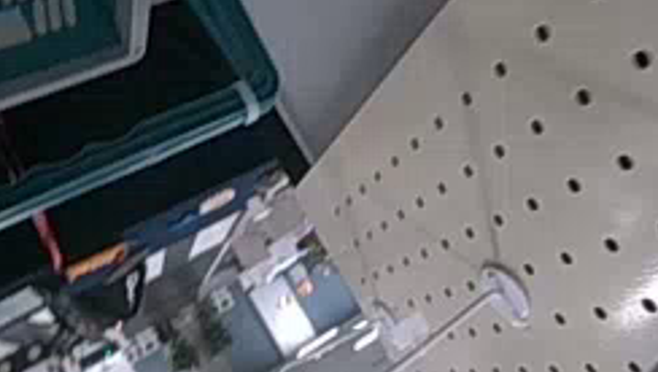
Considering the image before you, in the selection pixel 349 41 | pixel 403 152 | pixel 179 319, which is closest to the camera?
pixel 403 152

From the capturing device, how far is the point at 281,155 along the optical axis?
52.4 cm

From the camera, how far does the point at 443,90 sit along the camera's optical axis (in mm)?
283

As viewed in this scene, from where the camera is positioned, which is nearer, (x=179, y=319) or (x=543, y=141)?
(x=543, y=141)

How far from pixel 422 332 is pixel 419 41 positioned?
23.0cm

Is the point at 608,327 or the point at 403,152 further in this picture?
the point at 403,152

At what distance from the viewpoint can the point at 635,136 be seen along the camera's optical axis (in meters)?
0.203

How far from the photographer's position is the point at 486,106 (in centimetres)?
26.2

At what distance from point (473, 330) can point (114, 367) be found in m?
6.852

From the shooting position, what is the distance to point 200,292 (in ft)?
21.207

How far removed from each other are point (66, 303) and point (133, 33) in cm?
165.5

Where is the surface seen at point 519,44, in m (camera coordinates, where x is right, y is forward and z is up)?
(0.076, 0.230, 0.056)

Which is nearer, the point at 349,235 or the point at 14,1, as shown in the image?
the point at 14,1

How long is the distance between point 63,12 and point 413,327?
32.0 cm

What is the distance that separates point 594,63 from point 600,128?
2.5 centimetres

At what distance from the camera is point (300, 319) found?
254.18 inches

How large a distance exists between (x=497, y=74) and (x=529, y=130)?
1.10 inches

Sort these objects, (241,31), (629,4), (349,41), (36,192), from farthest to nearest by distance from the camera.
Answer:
(349,41) > (241,31) > (36,192) > (629,4)

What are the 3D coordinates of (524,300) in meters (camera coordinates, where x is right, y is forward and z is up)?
(0.101, 0.297, -0.059)

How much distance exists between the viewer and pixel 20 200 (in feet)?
0.677

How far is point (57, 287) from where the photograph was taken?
162.5 centimetres

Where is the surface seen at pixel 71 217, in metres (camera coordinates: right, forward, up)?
(-0.650, 1.508, -0.079)

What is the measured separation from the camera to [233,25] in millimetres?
241
